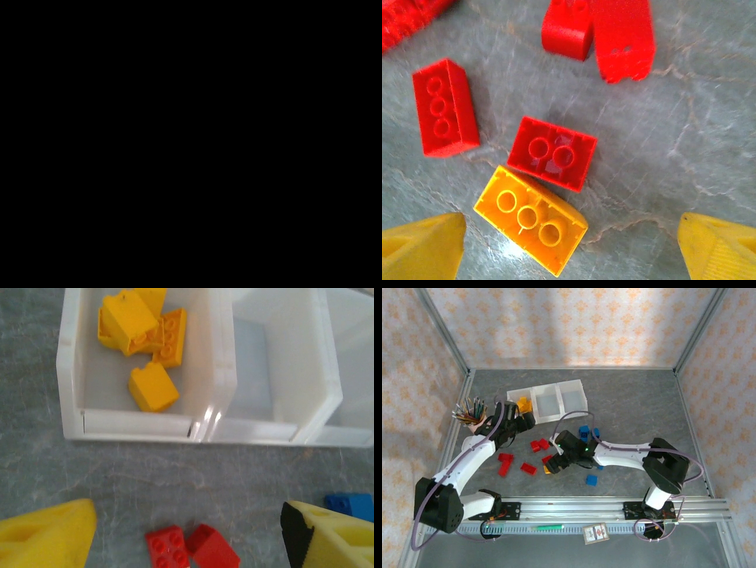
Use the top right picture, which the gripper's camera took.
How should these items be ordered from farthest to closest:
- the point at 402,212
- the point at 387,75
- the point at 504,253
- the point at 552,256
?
the point at 387,75 → the point at 402,212 → the point at 504,253 → the point at 552,256

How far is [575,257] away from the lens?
0.468 feet

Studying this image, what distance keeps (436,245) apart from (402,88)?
0.176 metres

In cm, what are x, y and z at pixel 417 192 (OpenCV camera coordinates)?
(-12.0, 4.3, 17.6)

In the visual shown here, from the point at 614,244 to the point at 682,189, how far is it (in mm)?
52

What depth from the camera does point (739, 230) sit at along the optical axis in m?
0.074

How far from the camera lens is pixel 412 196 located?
177 mm

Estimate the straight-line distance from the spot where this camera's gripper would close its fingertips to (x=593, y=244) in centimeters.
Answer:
5.9

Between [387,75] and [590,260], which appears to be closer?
[590,260]

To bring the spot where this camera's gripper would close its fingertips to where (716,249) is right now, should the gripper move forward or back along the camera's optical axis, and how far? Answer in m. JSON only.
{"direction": "back", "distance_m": 0.023}

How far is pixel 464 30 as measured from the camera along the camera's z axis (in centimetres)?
18.8

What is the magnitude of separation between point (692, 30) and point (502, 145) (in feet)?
0.492

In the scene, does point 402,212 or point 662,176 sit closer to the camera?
point 662,176

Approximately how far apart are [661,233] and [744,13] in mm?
144

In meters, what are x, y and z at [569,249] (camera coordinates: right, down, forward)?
(-0.001, 0.061, 0.125)

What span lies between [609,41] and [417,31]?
18.0 cm

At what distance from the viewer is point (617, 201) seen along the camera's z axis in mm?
142

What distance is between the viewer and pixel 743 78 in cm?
13.5

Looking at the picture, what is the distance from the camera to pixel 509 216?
0.139m

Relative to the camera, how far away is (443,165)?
0.572 feet

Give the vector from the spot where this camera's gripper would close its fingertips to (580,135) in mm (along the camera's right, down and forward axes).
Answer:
(5, -37, 36)

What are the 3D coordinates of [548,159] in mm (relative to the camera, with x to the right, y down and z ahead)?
(-14, 13, 142)

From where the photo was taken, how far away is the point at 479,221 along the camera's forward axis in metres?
0.161

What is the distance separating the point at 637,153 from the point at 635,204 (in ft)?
0.101

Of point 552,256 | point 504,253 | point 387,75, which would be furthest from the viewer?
point 387,75

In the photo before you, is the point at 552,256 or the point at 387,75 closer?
the point at 552,256

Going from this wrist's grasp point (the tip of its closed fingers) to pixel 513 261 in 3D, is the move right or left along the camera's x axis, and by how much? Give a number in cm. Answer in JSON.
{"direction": "left", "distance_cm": 3.9}
